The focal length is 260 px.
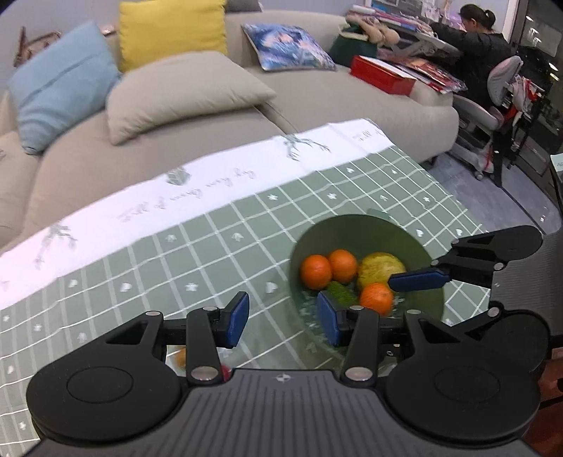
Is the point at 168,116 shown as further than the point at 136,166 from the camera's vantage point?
Yes

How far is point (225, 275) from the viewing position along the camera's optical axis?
350mm

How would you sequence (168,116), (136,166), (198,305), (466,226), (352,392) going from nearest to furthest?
(352,392) → (198,305) → (466,226) → (136,166) → (168,116)

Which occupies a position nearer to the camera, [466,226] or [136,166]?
[466,226]

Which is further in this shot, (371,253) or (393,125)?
(393,125)

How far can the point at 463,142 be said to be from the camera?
4.715ft

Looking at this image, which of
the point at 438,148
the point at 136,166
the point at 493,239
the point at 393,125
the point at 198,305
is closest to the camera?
the point at 493,239

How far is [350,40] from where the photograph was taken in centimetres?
92.6

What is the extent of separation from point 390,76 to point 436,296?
2.979ft

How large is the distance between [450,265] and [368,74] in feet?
3.302

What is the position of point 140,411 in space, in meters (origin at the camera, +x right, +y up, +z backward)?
(-0.030, -0.037, -0.040)

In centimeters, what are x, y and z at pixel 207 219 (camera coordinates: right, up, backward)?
(-12.3, 2.4, -41.1)

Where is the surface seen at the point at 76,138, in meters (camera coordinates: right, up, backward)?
(-0.611, 0.286, -0.556)

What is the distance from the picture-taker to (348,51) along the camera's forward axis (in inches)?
38.06

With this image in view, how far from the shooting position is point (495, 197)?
3.949 ft

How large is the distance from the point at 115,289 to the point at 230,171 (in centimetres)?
30.1

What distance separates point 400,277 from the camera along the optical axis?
200 mm

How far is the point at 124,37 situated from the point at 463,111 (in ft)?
5.719

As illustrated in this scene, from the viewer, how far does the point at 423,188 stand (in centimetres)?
50.5

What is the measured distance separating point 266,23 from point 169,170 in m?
0.963

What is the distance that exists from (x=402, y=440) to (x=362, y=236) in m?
0.322

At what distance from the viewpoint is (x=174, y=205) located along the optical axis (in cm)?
42.6

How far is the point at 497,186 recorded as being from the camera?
4.216 ft
